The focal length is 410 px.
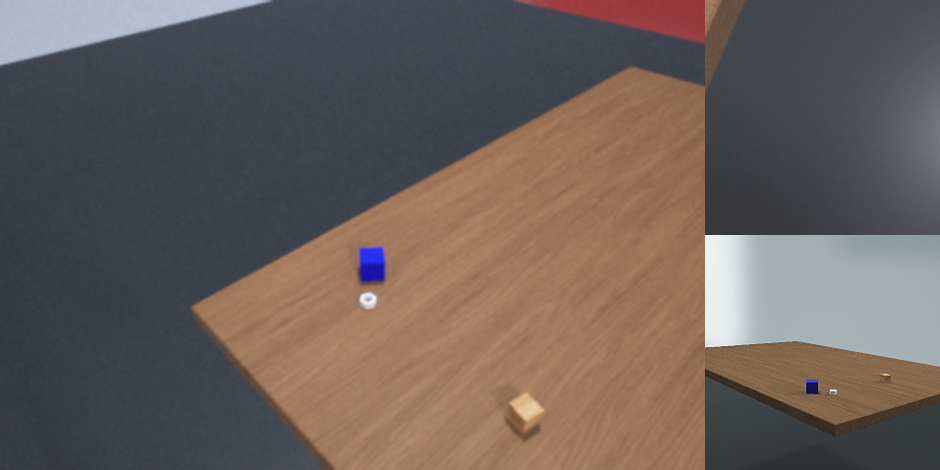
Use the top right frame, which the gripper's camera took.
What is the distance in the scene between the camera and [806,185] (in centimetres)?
117.0

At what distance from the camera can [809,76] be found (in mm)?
1294

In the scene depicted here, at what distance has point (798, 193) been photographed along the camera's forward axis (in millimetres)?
1166

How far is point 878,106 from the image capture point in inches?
48.04

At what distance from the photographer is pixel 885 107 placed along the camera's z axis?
121.6 cm
